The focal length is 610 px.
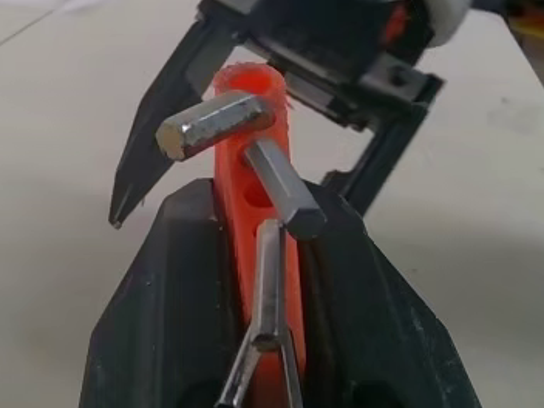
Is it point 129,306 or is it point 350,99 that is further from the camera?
point 350,99

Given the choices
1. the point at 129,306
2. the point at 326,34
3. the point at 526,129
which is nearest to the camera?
the point at 129,306

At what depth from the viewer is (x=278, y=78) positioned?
0.081 meters

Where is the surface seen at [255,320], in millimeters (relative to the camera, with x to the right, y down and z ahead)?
(-2, 12, 63)

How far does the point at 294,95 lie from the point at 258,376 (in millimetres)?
133

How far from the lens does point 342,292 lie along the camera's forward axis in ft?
0.225

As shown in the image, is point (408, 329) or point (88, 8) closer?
point (408, 329)

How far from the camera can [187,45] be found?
0.587ft

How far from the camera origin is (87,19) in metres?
0.426

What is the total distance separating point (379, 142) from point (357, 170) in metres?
0.010

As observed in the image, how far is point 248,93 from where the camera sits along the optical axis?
0.076 metres

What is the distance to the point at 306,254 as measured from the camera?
0.242ft

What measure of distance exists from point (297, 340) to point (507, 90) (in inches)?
18.08

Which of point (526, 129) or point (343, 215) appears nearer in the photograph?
point (343, 215)

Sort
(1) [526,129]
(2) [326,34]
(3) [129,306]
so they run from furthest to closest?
1. (1) [526,129]
2. (2) [326,34]
3. (3) [129,306]

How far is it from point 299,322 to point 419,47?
14.7cm

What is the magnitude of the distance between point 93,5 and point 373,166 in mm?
344

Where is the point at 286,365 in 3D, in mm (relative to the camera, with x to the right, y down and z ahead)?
(1, 16, 64)

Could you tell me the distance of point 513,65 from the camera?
0.529 m

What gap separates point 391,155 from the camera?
18.4cm

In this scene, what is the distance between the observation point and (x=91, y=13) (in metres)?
0.435

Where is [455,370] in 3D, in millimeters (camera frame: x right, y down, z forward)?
(18, 17, 66)
